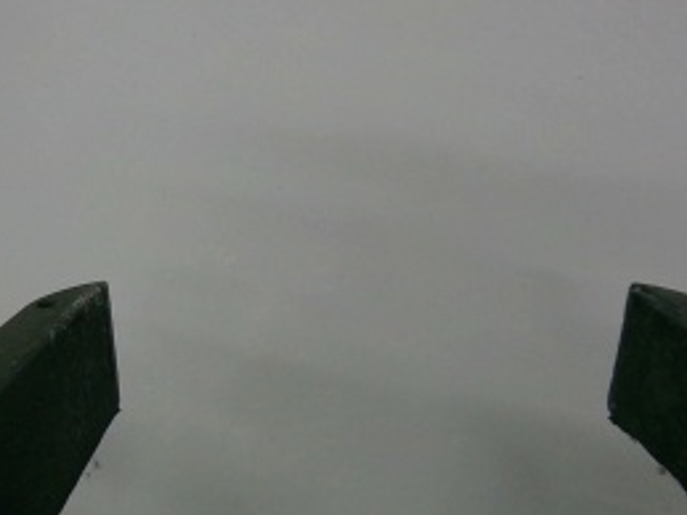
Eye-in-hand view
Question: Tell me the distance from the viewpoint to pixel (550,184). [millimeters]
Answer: 155 mm

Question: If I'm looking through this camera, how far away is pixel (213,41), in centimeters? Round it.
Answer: 19 cm

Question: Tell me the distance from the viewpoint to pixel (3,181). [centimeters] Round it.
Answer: 15 cm

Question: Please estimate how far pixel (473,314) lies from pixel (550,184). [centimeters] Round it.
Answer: 5 cm

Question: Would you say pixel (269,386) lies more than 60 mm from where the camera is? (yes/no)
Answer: yes

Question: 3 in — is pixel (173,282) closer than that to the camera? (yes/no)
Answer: no

